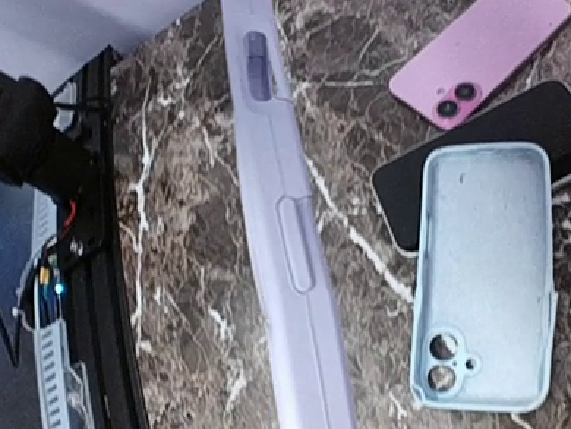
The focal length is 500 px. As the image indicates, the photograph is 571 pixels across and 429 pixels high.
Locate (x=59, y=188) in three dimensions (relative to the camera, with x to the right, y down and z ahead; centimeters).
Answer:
(-21.9, -2.6, 45.4)

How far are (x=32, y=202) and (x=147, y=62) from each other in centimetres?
20.9

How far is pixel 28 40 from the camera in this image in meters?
0.583

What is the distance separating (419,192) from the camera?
30.4 centimetres

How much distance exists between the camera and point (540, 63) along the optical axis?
1.008 ft

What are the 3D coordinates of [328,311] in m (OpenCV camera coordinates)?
(0.007, 0.017, 0.087)

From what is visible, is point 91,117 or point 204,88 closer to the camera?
point 204,88

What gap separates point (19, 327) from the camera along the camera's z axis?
0.452 meters

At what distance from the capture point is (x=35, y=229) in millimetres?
512

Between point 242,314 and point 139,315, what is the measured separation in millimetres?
100

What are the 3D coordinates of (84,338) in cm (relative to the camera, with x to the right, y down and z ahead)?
(-17.7, 10.7, 40.8)

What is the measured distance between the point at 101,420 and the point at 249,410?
141 mm

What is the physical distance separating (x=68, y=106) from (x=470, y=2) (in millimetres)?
461

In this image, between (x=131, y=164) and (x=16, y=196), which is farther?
(x=16, y=196)

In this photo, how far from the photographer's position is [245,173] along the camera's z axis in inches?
3.82

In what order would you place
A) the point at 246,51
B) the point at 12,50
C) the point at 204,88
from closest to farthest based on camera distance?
the point at 246,51 → the point at 204,88 → the point at 12,50

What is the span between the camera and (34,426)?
0.394m

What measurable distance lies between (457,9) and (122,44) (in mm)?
450

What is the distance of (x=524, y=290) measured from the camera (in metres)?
0.246

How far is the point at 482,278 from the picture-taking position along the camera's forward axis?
0.853ft

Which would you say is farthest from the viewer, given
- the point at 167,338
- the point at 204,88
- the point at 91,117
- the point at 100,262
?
the point at 91,117

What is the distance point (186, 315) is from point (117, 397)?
90 mm
